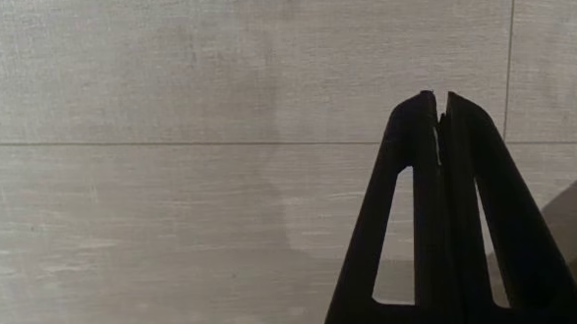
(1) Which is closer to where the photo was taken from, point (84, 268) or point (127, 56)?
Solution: Point (127, 56)
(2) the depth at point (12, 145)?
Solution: Approximately 20.1 inches
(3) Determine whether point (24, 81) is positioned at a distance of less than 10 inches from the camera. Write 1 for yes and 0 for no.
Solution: 0
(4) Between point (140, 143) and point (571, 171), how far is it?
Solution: Approximately 12.5 inches
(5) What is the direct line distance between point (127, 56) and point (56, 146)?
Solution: Approximately 3.7 inches
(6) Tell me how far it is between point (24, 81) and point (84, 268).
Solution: Approximately 6.2 inches
